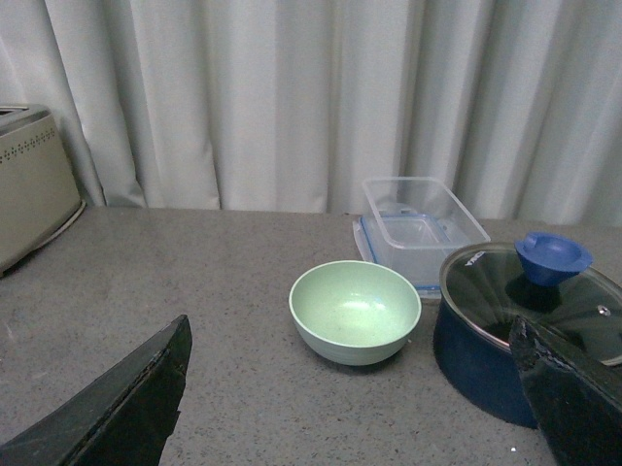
[request] Give the depth of the spot at pixel (389, 104) relative to the camera.
[reply] 59.6 centimeters
[request] Distance, the spot at pixel (447, 355) to the spot at pixel (425, 433)?
[reply] 7.6 centimeters
[request] Tell me the distance from the camera to the spot at pixel (409, 131).
[reply] 64.4 centimeters
[request] How far into the scene is the spot at pixel (249, 78), counting from the camera?
[reply] 56.4 centimeters
[request] What is the distance between the spot at pixel (563, 92) and the spot at pixel (470, 58), measured point to point?
[reply] 17.7 centimeters
[request] Estimate the real-world distance between the spot at pixel (389, 104) and the spot at pixel (249, 78).
[reply] 21.5 centimeters
